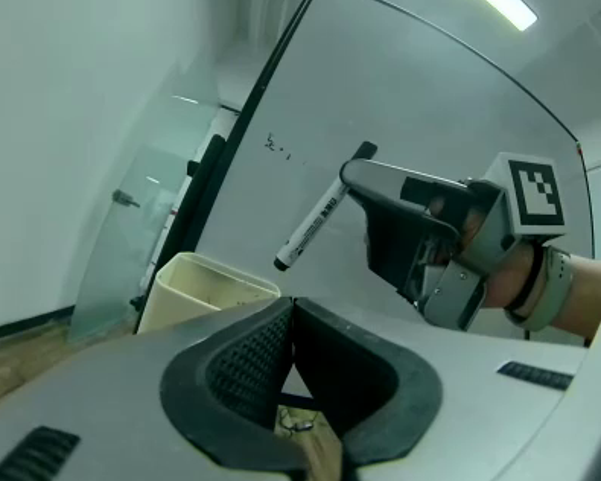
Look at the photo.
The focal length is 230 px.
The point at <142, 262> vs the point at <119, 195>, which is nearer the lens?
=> The point at <119, 195>.
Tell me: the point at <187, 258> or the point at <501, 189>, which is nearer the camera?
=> The point at <501, 189>.
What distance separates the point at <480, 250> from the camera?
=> About 0.15 metres.
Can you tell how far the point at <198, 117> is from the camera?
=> About 2.15 metres.
